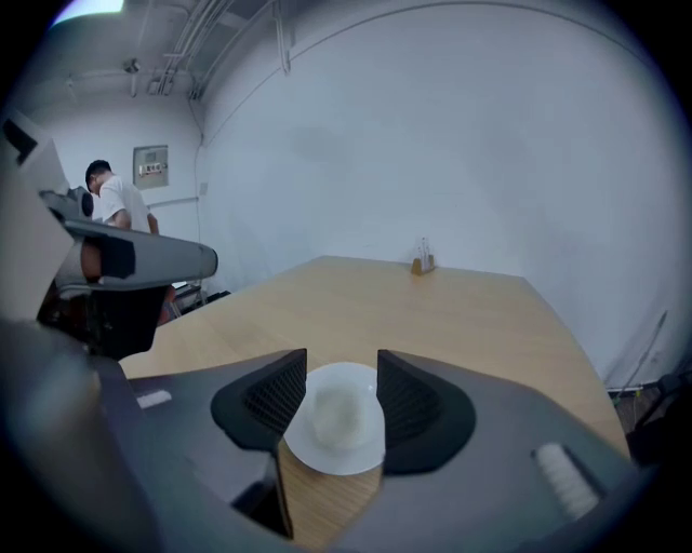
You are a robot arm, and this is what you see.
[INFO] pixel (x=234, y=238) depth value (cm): 132.1
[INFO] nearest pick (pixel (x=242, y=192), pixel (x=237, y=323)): pixel (x=237, y=323)
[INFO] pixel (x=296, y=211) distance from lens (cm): 88.1
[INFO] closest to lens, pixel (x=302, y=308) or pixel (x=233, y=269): pixel (x=302, y=308)
